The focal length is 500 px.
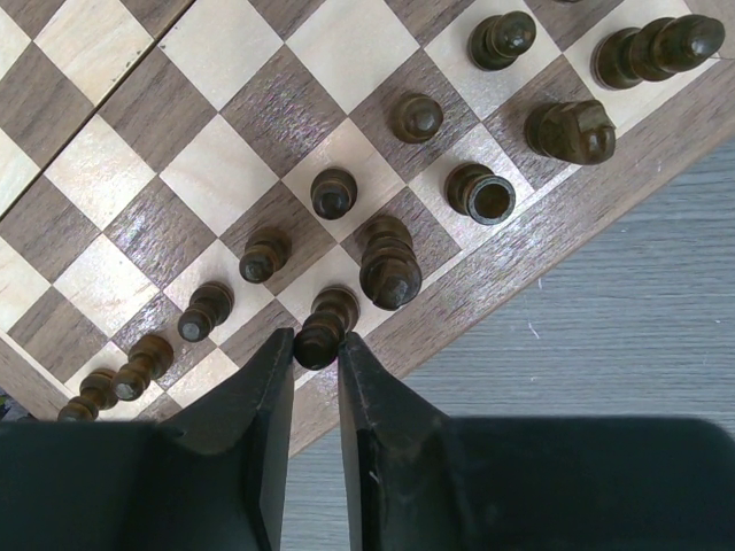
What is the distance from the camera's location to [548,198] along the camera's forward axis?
171 millimetres

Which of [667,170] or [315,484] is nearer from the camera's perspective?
[667,170]

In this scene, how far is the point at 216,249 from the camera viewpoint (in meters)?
0.174

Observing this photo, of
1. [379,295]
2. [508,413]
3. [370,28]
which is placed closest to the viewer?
[379,295]

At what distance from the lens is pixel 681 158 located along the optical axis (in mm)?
168

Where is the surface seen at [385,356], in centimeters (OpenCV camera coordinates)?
(0.6, 3.0, 18.7)

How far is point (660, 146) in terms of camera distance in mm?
167

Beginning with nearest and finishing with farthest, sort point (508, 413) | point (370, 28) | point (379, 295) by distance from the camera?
point (379, 295)
point (370, 28)
point (508, 413)

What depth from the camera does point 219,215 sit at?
170 millimetres

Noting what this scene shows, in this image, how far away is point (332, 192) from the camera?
5.62 inches

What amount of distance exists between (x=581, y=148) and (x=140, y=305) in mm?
154

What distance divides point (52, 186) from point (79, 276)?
0.110ft

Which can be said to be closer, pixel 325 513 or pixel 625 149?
pixel 625 149

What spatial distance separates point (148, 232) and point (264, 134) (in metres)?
0.055

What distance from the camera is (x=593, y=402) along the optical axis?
221 millimetres

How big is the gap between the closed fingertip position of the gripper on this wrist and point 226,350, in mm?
53

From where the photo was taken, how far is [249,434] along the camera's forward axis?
7.1 cm

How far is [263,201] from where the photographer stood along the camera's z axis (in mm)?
169

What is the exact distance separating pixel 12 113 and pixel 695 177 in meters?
0.246

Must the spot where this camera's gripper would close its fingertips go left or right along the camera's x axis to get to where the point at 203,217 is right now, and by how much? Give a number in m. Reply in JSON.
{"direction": "left", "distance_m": 0.041}

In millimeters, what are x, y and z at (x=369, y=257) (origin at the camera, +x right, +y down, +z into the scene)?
(0, -5, 134)

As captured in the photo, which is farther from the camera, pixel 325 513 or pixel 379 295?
pixel 325 513

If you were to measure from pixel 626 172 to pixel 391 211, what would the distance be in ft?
0.252

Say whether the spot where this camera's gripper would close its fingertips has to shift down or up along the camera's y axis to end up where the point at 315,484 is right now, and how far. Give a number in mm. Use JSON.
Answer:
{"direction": "down", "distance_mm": 80}

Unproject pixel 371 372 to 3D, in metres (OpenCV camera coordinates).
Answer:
(0.001, 0.020, 0.105)

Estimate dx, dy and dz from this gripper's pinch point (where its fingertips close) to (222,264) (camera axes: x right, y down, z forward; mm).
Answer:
(-36, -24, 27)

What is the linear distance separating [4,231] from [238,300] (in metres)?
0.090
